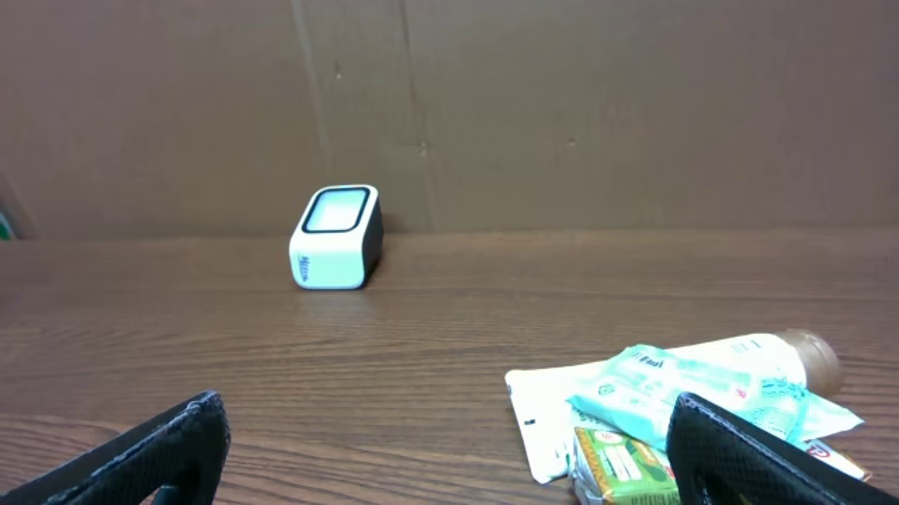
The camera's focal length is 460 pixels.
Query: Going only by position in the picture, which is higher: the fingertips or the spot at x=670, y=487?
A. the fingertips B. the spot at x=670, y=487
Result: A
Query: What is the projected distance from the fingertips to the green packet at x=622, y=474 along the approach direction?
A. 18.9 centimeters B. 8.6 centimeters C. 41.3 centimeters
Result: B
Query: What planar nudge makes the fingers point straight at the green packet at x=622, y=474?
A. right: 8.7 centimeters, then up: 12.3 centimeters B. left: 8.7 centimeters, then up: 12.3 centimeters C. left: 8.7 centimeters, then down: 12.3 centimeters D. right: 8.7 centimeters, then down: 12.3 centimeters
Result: D
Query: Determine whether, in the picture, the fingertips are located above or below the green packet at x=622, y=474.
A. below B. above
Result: B
